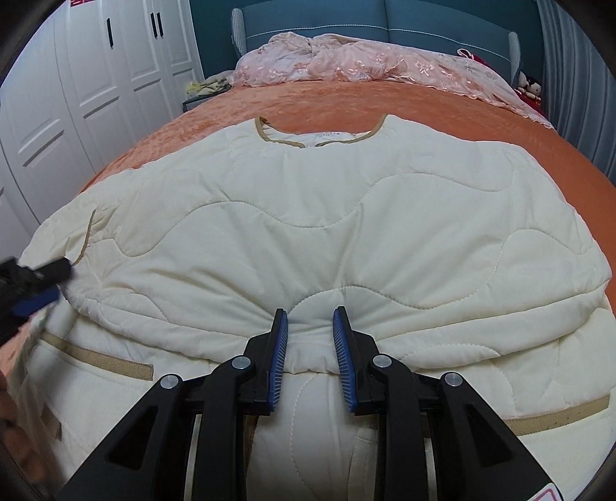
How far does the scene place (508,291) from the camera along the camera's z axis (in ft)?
0.302

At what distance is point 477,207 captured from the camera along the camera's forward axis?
12.7 cm

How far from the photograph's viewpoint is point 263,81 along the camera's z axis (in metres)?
0.870

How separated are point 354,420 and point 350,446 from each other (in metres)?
0.011

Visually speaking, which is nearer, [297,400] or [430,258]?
[297,400]

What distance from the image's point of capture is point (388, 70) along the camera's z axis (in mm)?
757

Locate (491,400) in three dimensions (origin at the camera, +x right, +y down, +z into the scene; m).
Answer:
(0.079, 0.061, 0.066)

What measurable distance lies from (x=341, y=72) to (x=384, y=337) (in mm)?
1074

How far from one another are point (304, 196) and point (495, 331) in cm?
13.2

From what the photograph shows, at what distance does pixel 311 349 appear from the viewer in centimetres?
10.0

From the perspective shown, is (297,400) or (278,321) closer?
(297,400)

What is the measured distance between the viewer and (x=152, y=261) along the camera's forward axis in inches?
5.17

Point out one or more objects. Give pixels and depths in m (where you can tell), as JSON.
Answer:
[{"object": "pink lace cover", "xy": [366, 65]}, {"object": "orange blanket", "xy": [442, 112], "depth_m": 0.415}, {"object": "blue headboard", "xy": [442, 23]}, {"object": "large cream quilted jacket", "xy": [327, 215], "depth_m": 0.136}]

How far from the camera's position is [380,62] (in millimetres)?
750

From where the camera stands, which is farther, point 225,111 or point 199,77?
point 199,77

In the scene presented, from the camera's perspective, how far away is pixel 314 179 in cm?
15.6

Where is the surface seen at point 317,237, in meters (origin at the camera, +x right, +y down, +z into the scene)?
(0.004, -0.012, 0.129)
